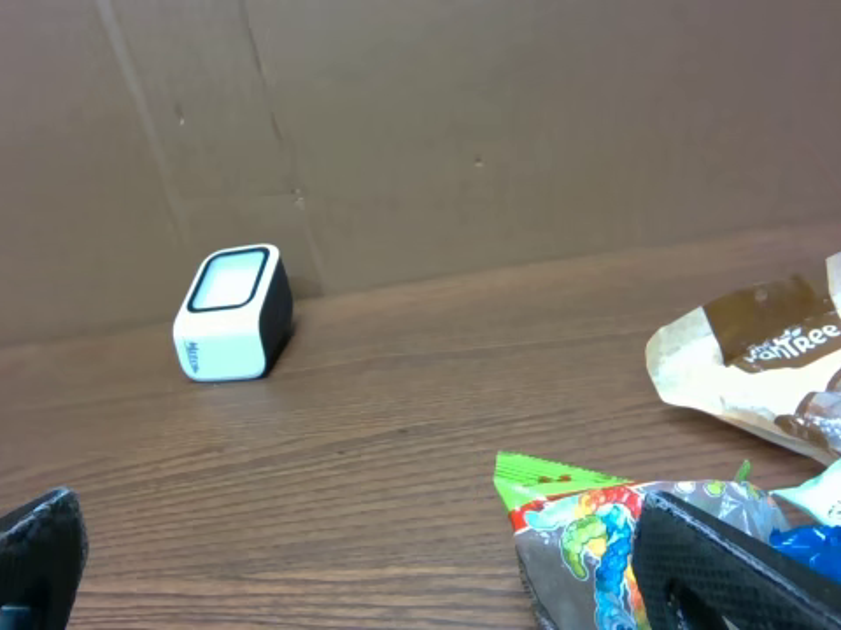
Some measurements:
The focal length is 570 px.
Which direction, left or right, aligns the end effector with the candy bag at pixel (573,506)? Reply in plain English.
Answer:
That's right.
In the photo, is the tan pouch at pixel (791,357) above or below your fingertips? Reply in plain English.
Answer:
In the photo, the tan pouch at pixel (791,357) is above the fingertips.
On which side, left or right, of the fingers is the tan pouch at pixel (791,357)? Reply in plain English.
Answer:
Going by the photo, right.
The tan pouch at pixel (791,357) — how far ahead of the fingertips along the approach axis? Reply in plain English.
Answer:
Roughly 8.3 inches ahead of the tips.
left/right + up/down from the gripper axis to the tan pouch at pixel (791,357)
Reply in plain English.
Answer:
You'd move 9.7 inches right and 3.4 inches down.
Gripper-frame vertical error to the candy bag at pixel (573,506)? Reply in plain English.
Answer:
It's 4.1 inches down in the gripper's frame.
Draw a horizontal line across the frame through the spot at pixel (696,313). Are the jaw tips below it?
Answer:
Yes.
